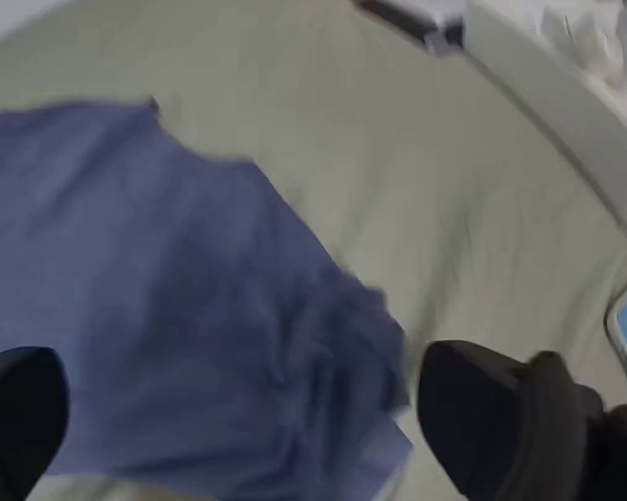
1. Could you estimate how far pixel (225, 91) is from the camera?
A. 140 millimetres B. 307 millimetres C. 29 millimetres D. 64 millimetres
B
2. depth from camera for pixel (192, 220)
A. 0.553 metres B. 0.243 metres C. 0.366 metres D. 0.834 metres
B
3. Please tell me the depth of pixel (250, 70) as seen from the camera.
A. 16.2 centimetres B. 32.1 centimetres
B
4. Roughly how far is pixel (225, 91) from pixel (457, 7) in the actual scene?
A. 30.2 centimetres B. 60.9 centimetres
A
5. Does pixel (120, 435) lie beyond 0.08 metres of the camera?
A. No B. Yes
B
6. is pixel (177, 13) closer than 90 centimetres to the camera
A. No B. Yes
B
